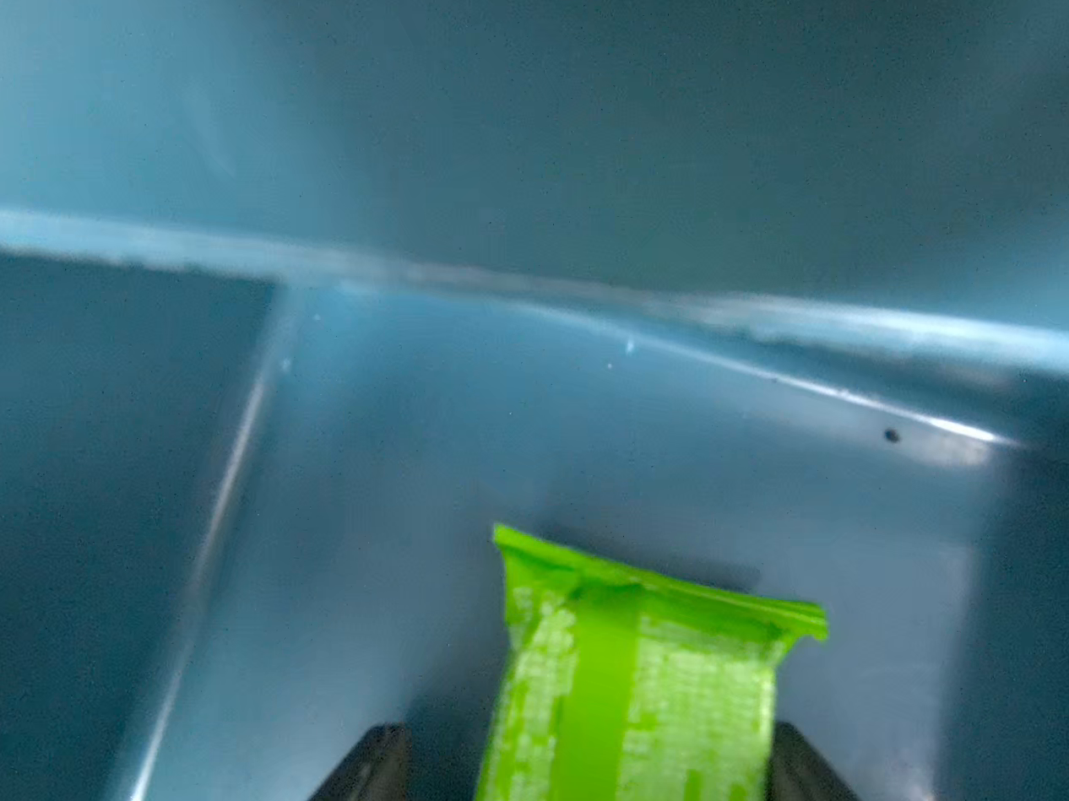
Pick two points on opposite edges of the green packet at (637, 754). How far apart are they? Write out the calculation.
Real span: about 4.0 cm
Edge pixels: (490, 739), (765, 768)
Span in pixels = sqrt((765 - 490)^2 + (768 - 739)^2) = 277 px
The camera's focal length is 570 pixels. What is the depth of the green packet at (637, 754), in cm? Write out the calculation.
Depth = focal length * real span / span in pixels = 570 * 4.0 / 277 = 8.2 cm
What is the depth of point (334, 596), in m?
0.104
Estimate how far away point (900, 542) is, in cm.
10.6
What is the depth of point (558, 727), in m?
0.081
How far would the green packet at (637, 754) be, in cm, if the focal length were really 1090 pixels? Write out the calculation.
Depth = focal length * real span / span in pixels = 1090 * 4.0 / 277 = 15.7 cm
